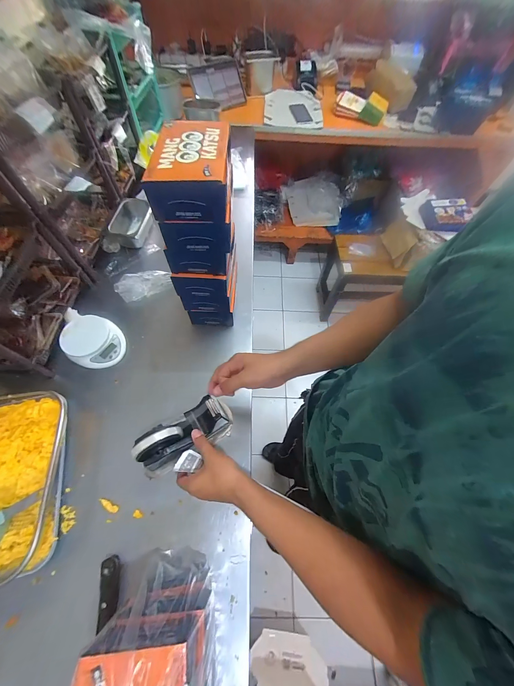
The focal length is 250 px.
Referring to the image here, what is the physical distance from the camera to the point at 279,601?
3.555ft

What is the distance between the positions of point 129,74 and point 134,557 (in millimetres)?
1459

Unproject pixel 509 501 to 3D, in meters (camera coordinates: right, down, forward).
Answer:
(0.147, 0.092, 0.144)

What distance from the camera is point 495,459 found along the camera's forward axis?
15.7 centimetres

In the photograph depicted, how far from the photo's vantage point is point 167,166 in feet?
1.120

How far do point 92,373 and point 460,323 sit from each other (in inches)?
26.56

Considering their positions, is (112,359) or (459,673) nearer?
(459,673)

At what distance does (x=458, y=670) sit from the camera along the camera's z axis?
175mm

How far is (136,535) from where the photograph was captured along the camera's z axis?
17.33 inches

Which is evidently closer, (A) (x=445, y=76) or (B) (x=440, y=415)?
(B) (x=440, y=415)

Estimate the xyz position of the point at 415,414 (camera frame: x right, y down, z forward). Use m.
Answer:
(0.143, 0.065, 0.224)

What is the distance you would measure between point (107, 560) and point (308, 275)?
192.5 cm

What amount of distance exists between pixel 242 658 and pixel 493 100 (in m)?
2.250

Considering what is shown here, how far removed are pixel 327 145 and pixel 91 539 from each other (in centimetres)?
176.5

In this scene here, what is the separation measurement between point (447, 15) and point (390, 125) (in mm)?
487

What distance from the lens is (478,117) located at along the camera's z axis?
1.258 m

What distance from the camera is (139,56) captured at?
808mm

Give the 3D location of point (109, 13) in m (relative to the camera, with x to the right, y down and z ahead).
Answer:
(-0.426, -0.947, 0.712)

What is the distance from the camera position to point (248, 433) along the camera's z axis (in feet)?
1.752

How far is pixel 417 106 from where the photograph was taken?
48.32 inches

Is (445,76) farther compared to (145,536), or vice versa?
(445,76)

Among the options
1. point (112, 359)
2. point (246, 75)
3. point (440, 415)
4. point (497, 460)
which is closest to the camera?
point (497, 460)

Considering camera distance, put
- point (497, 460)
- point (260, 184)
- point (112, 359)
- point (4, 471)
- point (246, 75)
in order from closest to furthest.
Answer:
point (497, 460), point (4, 471), point (112, 359), point (246, 75), point (260, 184)
